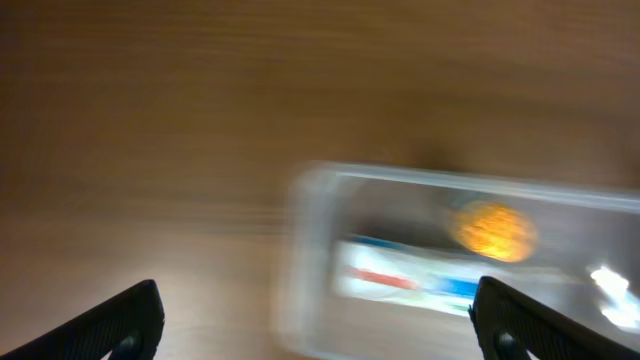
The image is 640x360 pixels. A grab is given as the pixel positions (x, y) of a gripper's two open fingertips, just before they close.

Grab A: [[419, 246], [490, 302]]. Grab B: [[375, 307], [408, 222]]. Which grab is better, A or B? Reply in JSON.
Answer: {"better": "B", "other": "finger_hits_object"}

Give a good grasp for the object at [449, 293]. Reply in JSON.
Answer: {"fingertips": [[407, 309], [417, 226]]}

